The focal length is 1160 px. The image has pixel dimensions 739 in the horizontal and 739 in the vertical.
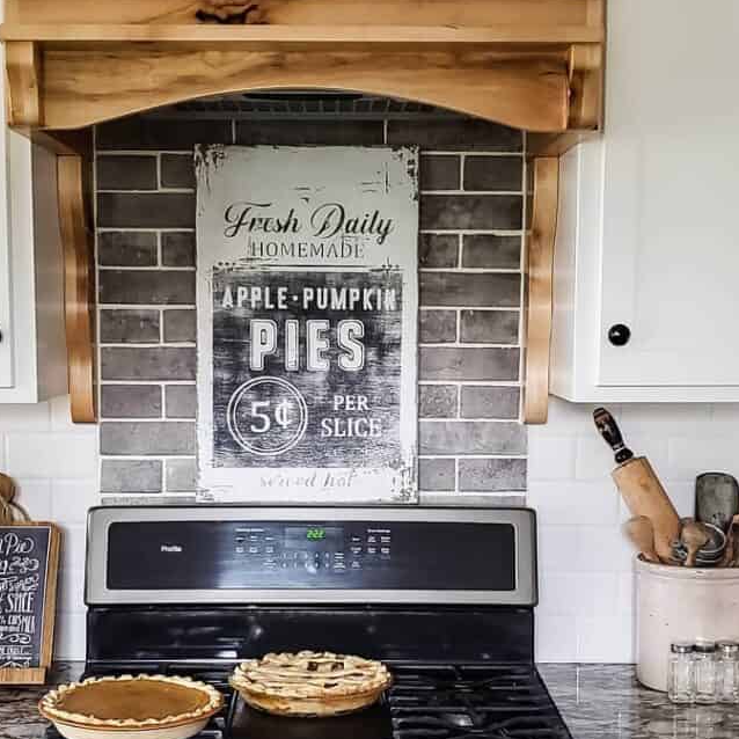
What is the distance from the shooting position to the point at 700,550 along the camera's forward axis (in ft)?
6.69

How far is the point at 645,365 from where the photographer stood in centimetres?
183

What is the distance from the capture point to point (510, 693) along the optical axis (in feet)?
6.53

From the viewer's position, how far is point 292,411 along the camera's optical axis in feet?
7.16

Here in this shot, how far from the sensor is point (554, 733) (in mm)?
1776

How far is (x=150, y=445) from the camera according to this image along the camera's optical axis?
7.18ft

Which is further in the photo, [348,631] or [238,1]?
[348,631]

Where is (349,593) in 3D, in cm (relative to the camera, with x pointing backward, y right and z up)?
(-214, -4, -41)

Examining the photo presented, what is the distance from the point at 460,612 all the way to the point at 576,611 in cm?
25

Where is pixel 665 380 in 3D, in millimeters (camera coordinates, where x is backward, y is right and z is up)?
(-1841, 468, -17)

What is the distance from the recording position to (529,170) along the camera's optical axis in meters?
2.17

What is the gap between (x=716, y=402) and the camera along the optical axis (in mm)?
1914

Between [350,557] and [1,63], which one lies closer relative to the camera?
[1,63]

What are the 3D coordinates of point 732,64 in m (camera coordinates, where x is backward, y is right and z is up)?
(-1.79, 0.56, 0.47)

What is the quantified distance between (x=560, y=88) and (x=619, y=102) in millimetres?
137

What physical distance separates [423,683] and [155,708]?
19.4 inches

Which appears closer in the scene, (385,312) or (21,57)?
(21,57)

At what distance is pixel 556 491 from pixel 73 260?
1003mm

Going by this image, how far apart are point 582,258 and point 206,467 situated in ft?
2.68

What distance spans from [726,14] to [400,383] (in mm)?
856

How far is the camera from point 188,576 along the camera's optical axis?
2.14 meters
